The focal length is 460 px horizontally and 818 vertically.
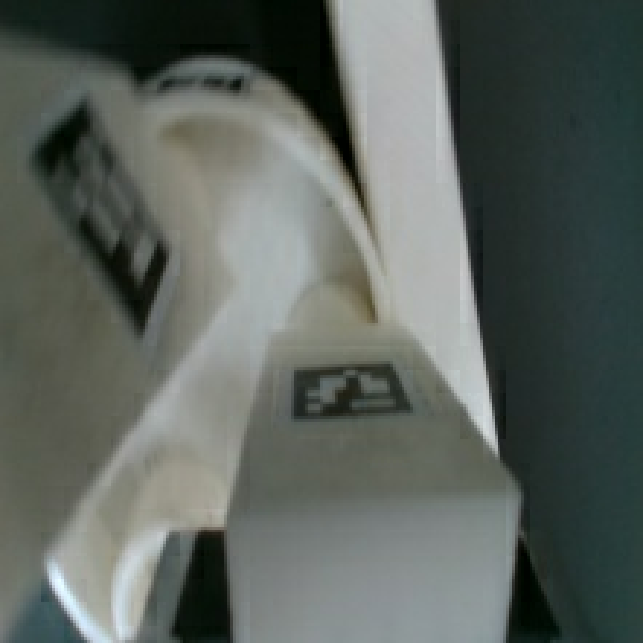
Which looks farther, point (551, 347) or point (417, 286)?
point (551, 347)

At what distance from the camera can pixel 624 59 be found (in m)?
0.135

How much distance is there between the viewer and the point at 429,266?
0.113 meters

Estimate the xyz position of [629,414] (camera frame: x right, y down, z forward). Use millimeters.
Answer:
(113, 19, 167)

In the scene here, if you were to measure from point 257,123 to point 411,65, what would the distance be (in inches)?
1.41

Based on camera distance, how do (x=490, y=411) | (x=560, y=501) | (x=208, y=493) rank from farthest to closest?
(x=560, y=501) > (x=208, y=493) > (x=490, y=411)

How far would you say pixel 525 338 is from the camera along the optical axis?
15.5 cm

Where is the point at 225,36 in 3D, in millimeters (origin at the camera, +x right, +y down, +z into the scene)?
(-26, -43, 123)

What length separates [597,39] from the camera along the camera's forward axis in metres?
0.133

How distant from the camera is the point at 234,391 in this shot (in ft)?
0.472

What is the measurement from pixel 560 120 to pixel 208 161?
4.07 inches

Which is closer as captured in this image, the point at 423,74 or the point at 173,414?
the point at 423,74

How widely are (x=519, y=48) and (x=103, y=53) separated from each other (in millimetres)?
114

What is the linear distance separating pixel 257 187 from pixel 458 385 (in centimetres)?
6.2

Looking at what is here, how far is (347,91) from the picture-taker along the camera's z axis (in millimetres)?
102

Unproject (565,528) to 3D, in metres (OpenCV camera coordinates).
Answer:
(0.094, 0.045, 0.177)

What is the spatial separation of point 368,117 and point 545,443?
108mm

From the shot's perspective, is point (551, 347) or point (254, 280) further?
point (551, 347)

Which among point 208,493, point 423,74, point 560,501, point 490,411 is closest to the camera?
point 423,74

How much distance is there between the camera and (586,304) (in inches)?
6.08

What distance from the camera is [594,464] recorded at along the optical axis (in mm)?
171

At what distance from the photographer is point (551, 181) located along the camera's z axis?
0.143m
